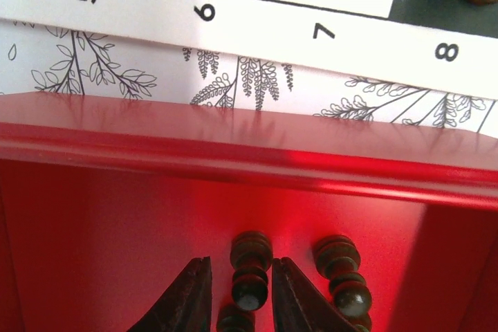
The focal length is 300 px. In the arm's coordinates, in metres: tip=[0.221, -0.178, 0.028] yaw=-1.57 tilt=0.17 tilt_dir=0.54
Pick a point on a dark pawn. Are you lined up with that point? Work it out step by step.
Dark pawn: at (251, 254)
Where the gripper would land: (241, 266)
Gap right in the picture ~ 0.003 m
Gap up in the picture ~ 0.000 m
Picture right, in the arm's axes = (cos(yaw), sin(yaw)) = (cos(-1.57), sin(-1.57)) = (0.001, -1.000)
Picture up, in the arm's axes = (-sin(yaw), cos(yaw)) = (1.000, 0.001)
Move = gap right * picture right + gap up * picture up = 0.003 * (0.001, -1.000) + 0.000 * (1.000, 0.001) = (0.000, -0.003) m
Goal = tip + move = (0.221, -0.178) + (0.000, -0.003) = (0.221, -0.181) m
Distance to move = sqrt(0.000**2 + (-0.003)**2) = 0.003 m
Lined up (within 0.02 m)? 0.003 < 0.02, so yes
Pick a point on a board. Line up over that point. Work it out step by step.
Board: at (444, 45)
Where the gripper would land: (241, 266)
Gap right in the picture ~ 0.061 m
Gap up in the picture ~ 0.068 m
Picture right, in the arm's axes = (cos(yaw), sin(yaw)) = (cos(-1.57), sin(-1.57)) = (0.001, -1.000)
Picture up, in the arm's axes = (-sin(yaw), cos(yaw)) = (1.000, 0.001)
Move = gap right * picture right + gap up * picture up = 0.061 * (0.001, -1.000) + 0.068 * (1.000, 0.001) = (0.068, -0.061) m
Goal = tip + move = (0.221, -0.178) + (0.068, -0.061) = (0.289, -0.239) m
Distance to move = sqrt(0.068**2 + (-0.061)**2) = 0.091 m
Lined up to begin with (within 0.02 m)? 0.091 >= 0.02, so no
